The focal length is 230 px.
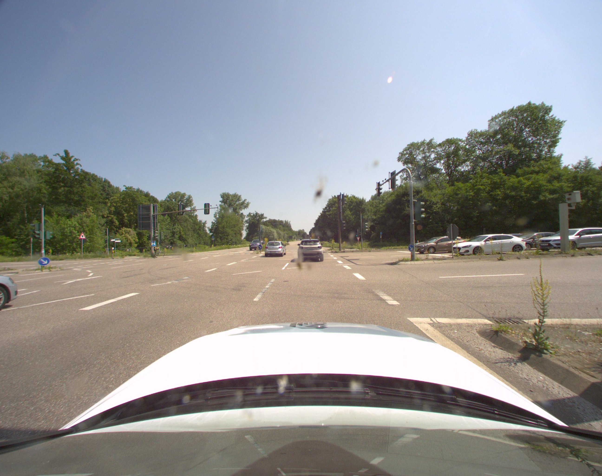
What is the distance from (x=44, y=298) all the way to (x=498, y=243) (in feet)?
73.4

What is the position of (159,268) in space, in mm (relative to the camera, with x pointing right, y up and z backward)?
(-9308, -1995, -14410)

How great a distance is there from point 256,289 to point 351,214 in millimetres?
45125

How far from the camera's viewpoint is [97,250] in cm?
3985

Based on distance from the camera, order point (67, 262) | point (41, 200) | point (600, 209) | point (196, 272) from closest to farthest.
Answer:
1. point (196, 272)
2. point (67, 262)
3. point (600, 209)
4. point (41, 200)

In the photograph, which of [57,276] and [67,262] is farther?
[67,262]

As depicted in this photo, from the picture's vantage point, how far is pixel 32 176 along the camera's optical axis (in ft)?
159

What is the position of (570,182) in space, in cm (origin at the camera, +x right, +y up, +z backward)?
(3608, 727, -3057)

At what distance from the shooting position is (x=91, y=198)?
49.8 m

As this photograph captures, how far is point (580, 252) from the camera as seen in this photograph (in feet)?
41.1

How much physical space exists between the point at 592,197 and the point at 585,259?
30975 mm

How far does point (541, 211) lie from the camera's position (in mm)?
29170

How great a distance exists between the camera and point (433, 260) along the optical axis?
12.2 m

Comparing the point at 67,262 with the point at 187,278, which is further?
the point at 67,262

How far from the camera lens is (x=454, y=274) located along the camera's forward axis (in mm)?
8420

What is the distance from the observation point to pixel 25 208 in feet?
158

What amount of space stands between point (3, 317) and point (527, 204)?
4495cm

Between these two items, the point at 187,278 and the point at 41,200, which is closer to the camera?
the point at 187,278

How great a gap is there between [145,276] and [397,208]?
126ft

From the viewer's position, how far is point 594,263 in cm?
968

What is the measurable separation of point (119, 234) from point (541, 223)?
83.1 m

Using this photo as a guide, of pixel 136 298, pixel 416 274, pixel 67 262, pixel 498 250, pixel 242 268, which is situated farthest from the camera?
pixel 67 262

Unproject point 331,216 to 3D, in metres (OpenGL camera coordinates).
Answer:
(7.45, 5.66, -63.80)
